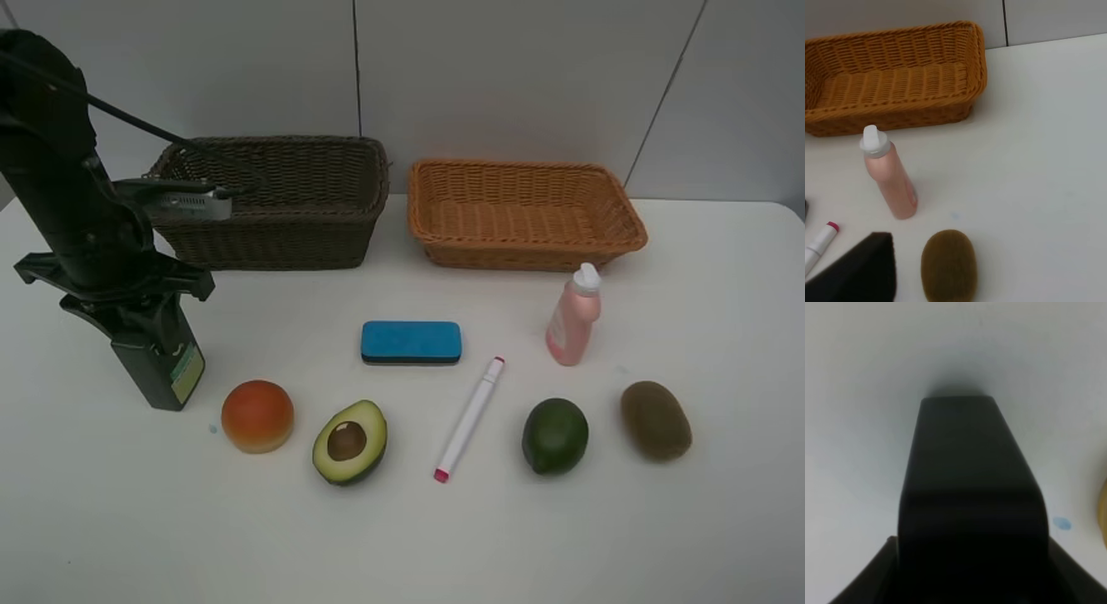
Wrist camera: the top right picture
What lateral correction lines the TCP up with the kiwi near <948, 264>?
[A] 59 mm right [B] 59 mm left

B

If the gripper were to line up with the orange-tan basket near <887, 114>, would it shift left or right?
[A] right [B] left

B

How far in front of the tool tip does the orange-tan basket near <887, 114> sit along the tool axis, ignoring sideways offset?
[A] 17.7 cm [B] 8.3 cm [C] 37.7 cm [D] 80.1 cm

C

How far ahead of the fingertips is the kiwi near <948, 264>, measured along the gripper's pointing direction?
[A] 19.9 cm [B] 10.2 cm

A

